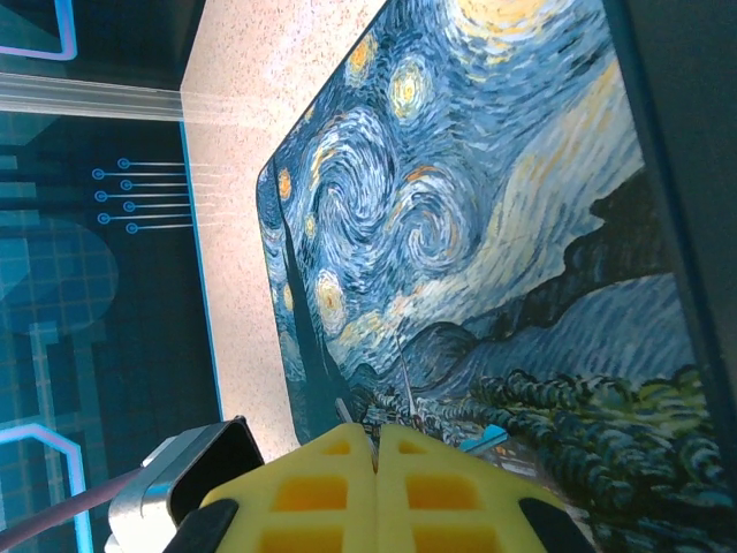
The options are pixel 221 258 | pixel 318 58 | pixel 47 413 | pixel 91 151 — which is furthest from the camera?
pixel 91 151

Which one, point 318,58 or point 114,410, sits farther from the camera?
point 114,410

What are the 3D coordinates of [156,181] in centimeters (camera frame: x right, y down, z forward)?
(-37.0, -17.2, 77.5)

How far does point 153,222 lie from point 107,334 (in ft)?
0.651

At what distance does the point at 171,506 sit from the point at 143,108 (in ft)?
2.584

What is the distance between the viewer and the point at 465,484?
0.233 feet

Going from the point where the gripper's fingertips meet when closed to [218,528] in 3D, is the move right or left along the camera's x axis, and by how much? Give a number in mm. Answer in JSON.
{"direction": "left", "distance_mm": 21}

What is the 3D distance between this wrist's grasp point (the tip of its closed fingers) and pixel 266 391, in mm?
421

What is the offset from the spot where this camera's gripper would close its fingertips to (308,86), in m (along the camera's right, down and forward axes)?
(-0.046, -0.174, 0.230)

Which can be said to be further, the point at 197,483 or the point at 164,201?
the point at 164,201

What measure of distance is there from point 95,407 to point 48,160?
39.2 centimetres

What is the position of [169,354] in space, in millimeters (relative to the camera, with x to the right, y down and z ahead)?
(-338, 123, 757)

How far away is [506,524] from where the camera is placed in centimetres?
5.8

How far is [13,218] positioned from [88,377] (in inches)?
10.38

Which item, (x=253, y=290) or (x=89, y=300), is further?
(x=89, y=300)

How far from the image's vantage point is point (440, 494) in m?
0.073

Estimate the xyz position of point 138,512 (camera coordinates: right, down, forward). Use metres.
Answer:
(-0.069, 0.069, 0.132)

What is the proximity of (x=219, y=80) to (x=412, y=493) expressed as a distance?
55.6 centimetres

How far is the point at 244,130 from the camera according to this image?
0.461 meters

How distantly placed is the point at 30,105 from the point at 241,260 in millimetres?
469

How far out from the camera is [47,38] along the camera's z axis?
600 mm

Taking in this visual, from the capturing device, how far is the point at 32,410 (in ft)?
2.154

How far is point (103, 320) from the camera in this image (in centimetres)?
71.4

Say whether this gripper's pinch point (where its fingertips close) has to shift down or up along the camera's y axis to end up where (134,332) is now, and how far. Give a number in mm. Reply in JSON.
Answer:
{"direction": "down", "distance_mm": 49}

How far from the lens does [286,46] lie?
0.349 m

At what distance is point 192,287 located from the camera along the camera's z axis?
0.787 m

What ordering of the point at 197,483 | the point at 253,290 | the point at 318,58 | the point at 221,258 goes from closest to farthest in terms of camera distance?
the point at 197,483, the point at 318,58, the point at 253,290, the point at 221,258
